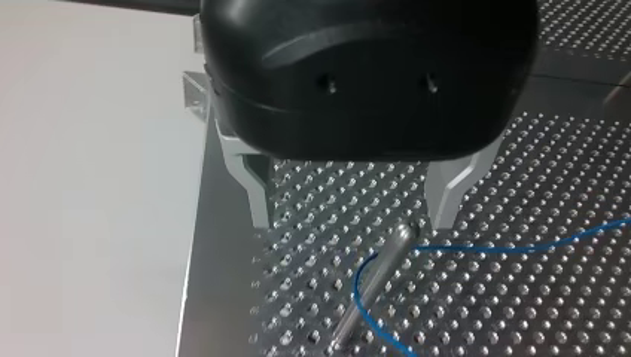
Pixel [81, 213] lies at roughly 369 millimeters from the camera.
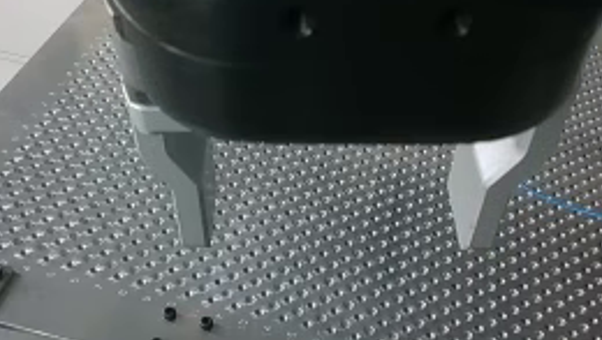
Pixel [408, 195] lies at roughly 701 millimeters from the camera.
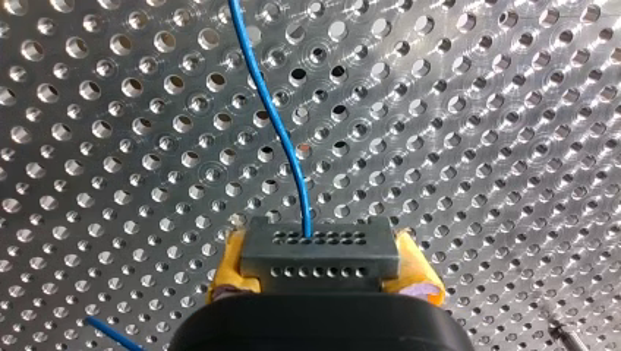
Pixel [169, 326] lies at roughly 295 millimeters from the camera.
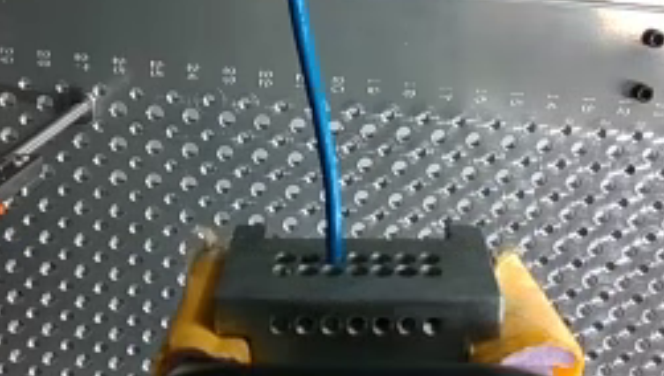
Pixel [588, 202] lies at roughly 462 millimeters from the camera.
